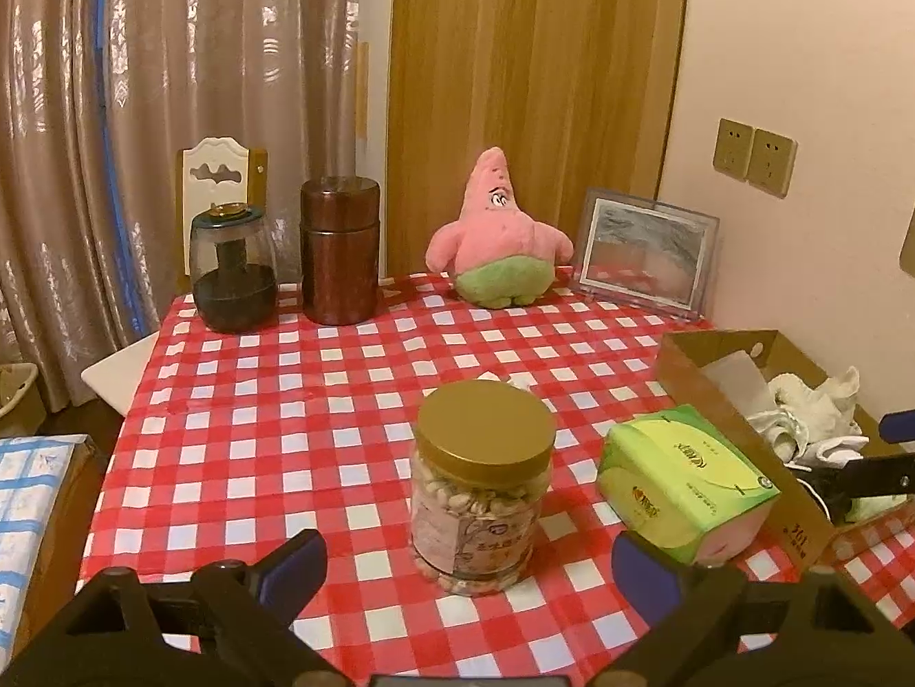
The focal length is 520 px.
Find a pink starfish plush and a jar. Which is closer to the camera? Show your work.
Pink starfish plush: pixel (501, 257), depth ≈ 70.2 cm
Jar: pixel (481, 459), depth ≈ 30.9 cm
Comparison: 30.9 < 70.2
Closer: jar
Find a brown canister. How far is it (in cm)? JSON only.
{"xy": [340, 208], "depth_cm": 60.9}
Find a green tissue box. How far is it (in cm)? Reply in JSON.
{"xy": [673, 478], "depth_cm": 37.3}
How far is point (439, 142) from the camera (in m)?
0.722
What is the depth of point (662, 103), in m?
0.758
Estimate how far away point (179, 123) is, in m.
1.201
